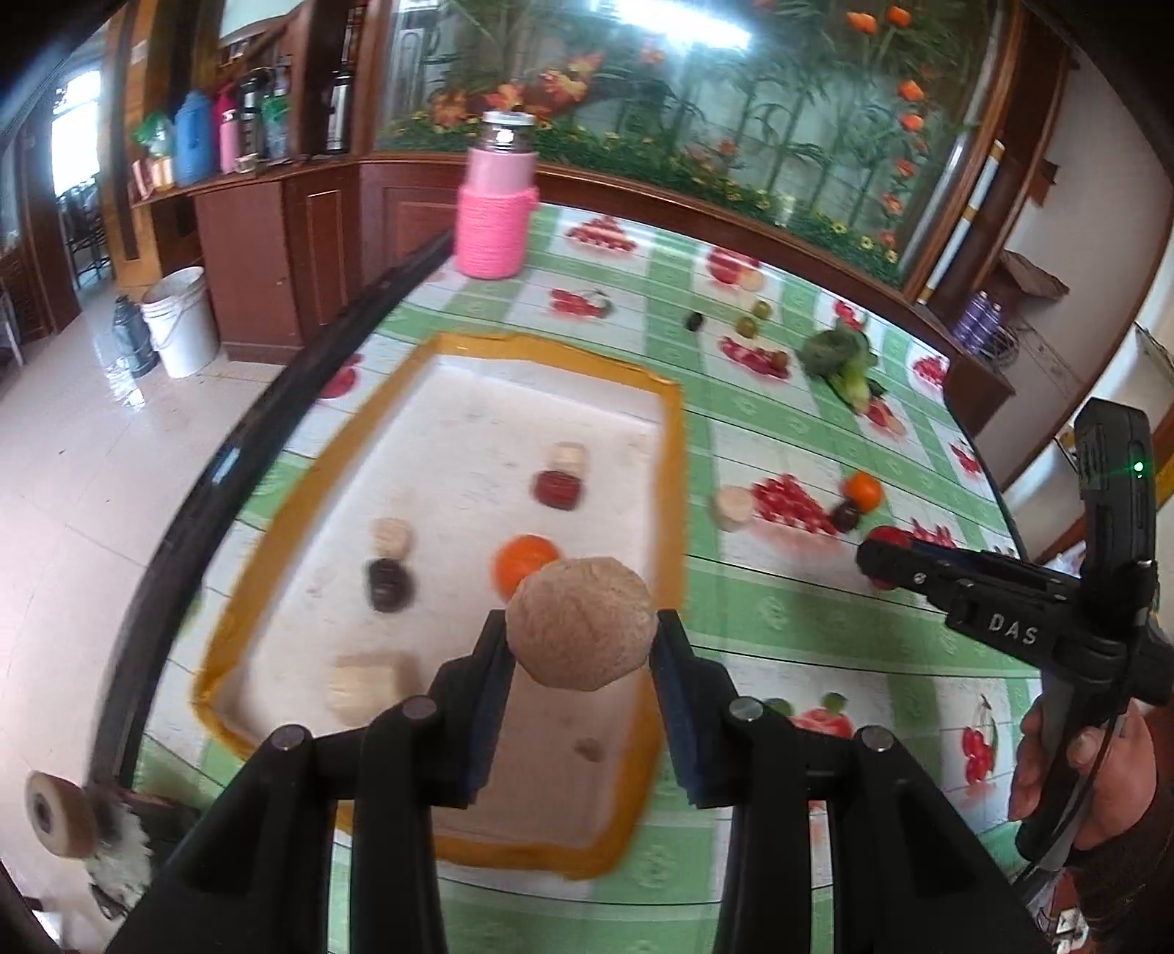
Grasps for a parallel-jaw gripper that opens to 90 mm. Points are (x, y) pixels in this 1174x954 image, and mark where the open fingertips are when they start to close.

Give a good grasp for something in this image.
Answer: [[519, 471], [595, 489]]

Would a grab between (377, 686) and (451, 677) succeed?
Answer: No

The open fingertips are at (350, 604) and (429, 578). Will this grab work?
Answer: Yes

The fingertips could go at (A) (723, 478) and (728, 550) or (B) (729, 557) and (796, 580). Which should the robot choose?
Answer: A

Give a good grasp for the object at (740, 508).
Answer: [[700, 491], [756, 535]]

